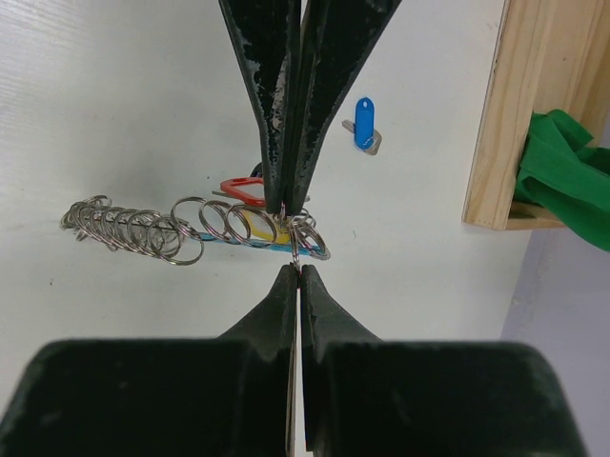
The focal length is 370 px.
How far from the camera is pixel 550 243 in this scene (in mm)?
611

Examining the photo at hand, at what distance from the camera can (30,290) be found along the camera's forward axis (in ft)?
0.798

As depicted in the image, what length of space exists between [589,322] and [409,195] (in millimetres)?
386

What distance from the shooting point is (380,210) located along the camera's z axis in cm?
40.4

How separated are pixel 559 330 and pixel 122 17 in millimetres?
701

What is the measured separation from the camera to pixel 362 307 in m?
0.425

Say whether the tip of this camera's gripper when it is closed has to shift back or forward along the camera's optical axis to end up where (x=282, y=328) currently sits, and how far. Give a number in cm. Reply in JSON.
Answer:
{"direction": "back", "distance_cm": 6.5}

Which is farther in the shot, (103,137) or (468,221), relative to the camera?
(468,221)

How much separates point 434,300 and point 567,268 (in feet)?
0.865

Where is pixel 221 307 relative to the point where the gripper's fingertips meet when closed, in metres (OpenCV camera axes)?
(-0.071, 0.051, 0.175)

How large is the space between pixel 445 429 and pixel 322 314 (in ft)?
0.210

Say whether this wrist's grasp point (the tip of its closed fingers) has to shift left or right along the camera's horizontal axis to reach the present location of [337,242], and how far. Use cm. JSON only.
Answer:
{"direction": "right", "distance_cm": 3.5}

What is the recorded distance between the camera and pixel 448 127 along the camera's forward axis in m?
0.434

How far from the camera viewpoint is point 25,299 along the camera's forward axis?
242 mm

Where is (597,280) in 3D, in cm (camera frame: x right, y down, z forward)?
(44.2, 7.7, 55.7)

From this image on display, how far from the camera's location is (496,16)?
0.433 metres

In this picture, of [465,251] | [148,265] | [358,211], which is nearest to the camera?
[148,265]

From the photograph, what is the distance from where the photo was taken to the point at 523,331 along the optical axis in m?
0.634

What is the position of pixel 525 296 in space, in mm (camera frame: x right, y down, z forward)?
(376, 114, 629)

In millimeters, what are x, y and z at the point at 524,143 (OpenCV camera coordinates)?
(258, -102, 433)

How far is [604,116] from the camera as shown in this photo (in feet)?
1.776

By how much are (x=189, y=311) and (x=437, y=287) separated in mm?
332

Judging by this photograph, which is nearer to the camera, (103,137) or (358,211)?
(103,137)

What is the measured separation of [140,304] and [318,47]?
0.851 feet

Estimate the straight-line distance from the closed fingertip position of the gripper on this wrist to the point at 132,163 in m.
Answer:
0.173

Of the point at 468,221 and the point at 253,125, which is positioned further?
the point at 468,221

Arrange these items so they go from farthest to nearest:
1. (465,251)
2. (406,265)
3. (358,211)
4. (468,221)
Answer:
(465,251) > (468,221) > (406,265) > (358,211)
